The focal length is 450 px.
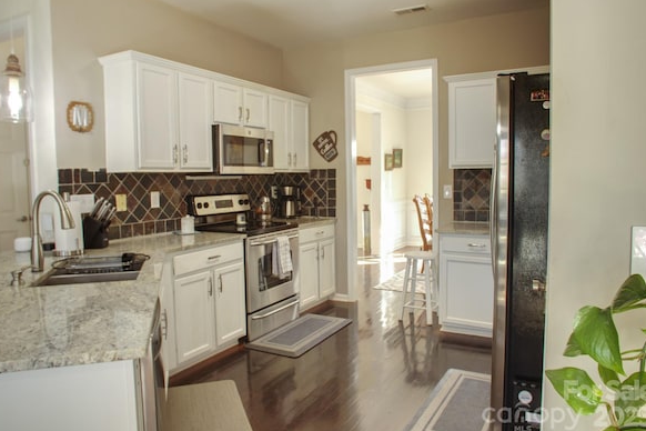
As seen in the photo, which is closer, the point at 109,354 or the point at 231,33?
the point at 109,354

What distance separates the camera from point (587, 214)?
1.02 m

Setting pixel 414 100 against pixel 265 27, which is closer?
pixel 265 27

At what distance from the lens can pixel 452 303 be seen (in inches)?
152

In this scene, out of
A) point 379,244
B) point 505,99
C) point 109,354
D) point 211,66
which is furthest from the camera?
point 379,244

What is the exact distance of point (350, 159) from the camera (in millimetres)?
4881

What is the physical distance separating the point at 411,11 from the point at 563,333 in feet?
11.7

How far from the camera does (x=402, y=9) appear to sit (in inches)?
154

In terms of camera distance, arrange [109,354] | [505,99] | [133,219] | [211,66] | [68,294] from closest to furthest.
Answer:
[109,354] < [68,294] < [505,99] < [133,219] < [211,66]

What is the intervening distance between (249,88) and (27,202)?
221cm

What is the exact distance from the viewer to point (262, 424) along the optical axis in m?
2.51

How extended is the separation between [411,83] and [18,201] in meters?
5.48

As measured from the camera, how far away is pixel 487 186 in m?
4.20

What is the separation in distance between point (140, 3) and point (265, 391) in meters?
2.97

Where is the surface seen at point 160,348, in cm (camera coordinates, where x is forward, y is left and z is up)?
(170, 61, -50)

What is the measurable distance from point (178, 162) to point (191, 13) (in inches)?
55.9

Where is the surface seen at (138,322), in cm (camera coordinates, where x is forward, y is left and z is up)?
(139, 57, -33)

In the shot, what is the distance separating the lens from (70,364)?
44.7 inches

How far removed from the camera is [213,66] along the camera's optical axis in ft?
13.7

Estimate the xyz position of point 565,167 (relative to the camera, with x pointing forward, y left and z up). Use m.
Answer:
(1.03, -0.55, 0.11)

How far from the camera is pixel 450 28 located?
4288 mm

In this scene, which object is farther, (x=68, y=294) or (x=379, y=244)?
(x=379, y=244)

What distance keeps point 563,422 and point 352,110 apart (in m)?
4.13
